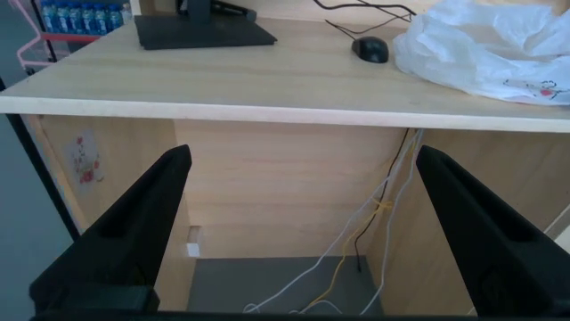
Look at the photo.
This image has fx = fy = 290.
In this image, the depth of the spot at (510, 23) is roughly 47.5 centimeters.
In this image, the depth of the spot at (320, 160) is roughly 94.6 centimeters.
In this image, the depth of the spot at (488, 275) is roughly 8.5 centimeters.
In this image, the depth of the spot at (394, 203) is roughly 102.6 centimeters.
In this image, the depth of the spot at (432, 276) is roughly 84.2 centimeters.
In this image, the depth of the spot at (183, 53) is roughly 44.7 centimeters.
